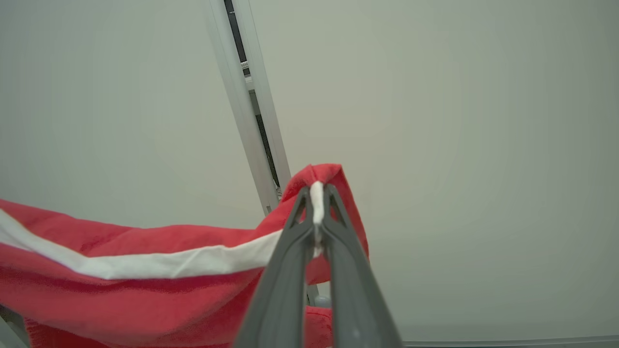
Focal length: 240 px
the depth at pixel (382, 17) in m? Use a full sentence.
The range from the camera to pixel (382, 17) is 0.387 m.
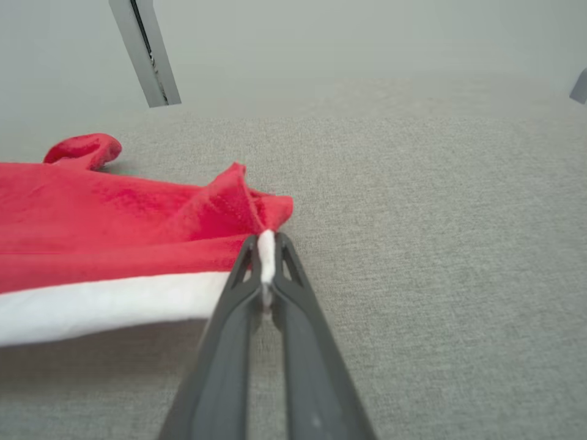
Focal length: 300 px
the depth at pixel (190, 174) in m? Use a full sentence.
The range from the camera to pixel (190, 174) is 0.240 m.
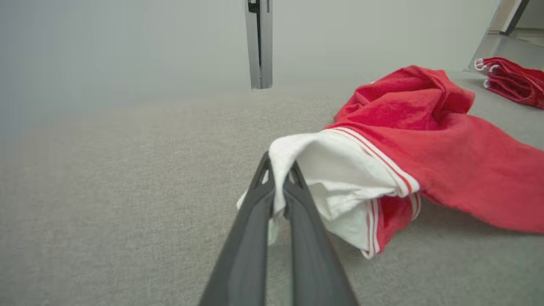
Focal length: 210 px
the depth at pixel (56, 162) in m? Use a full sentence.
The range from the camera to pixel (56, 162) is 0.247 m.
